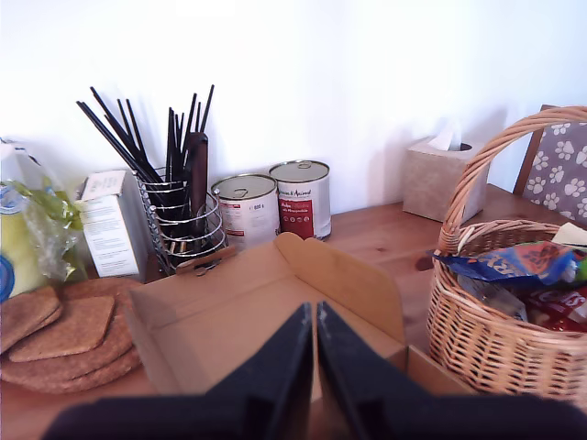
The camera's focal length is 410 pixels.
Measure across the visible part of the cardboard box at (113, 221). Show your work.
True size ≈ 16.1 cm
Edge pixels: (100, 172), (128, 275)
Size in pixels = sqrt((128 - 100)^2 + (275 - 172)^2) = 107 px
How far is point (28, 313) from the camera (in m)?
0.497
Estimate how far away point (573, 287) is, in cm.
35.8
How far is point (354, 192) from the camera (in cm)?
80.6
